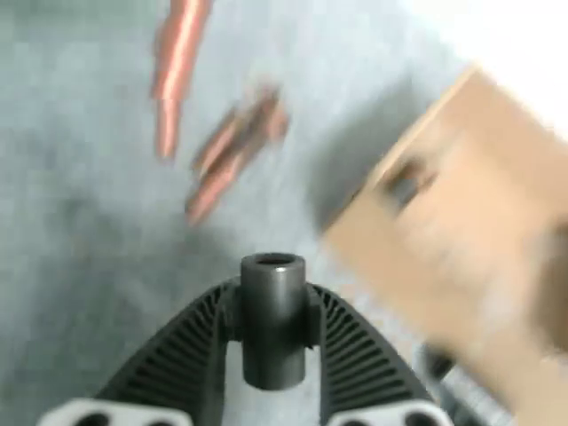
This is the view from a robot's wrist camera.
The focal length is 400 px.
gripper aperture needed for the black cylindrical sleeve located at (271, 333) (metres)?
Somewhere near 0.018 m.
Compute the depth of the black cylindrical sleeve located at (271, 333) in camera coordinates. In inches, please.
Looks like 4.4 in.
